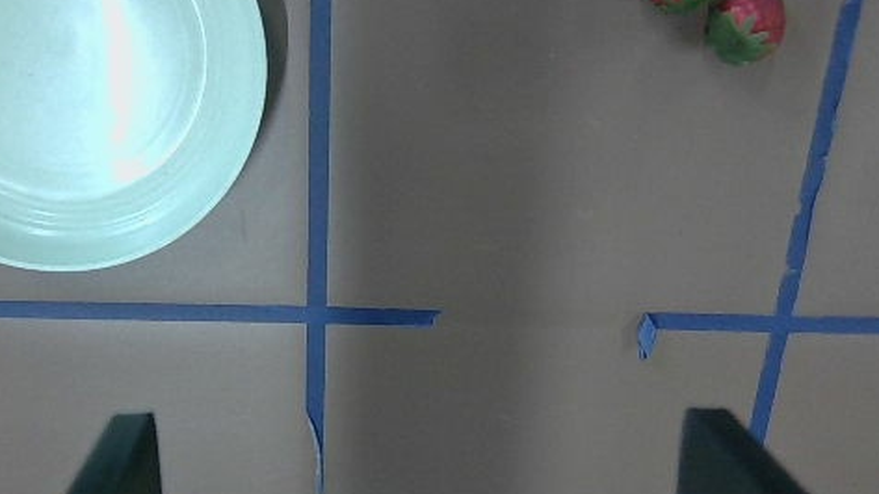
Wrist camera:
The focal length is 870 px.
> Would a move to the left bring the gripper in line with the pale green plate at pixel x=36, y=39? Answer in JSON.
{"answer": true}
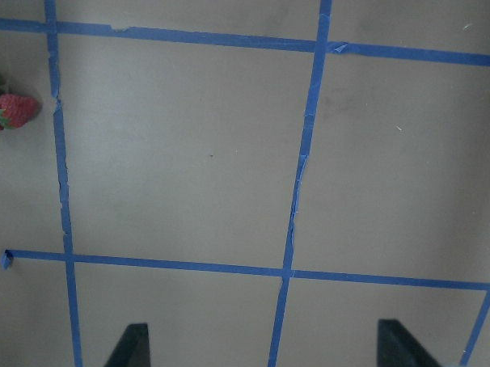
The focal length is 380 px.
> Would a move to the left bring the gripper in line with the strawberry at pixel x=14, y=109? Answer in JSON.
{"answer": true}
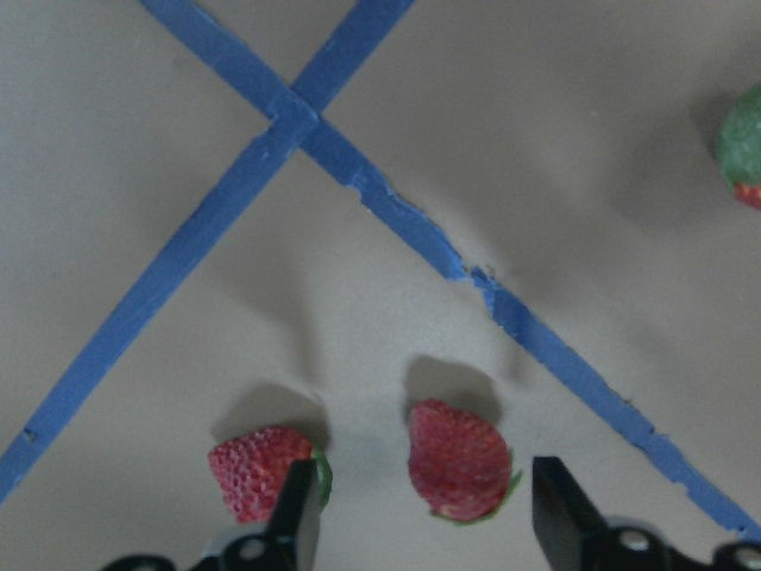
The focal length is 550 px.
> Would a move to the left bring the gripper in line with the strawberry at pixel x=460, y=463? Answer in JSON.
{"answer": false}
